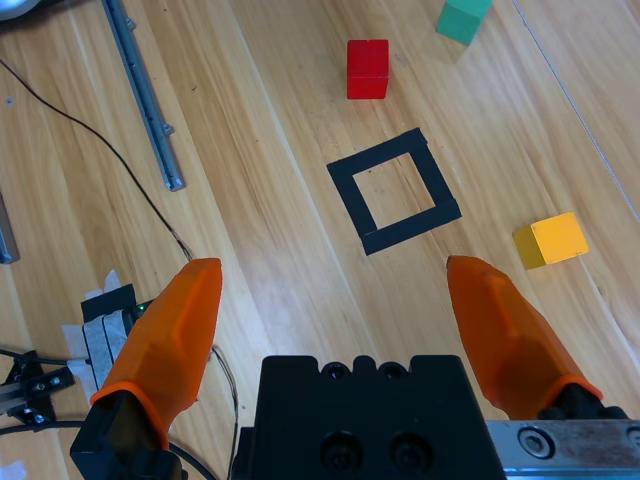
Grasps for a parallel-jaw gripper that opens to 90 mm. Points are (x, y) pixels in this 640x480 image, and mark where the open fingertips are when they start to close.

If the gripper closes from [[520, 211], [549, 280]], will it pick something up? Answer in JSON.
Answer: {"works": true}

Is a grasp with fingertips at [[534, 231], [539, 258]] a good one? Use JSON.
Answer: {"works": false, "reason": "too_narrow"}

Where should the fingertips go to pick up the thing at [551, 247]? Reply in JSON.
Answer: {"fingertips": [[530, 216], [543, 274]]}

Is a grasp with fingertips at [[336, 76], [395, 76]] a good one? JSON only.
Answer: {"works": true}

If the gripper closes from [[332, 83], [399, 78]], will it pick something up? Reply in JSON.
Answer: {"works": true}

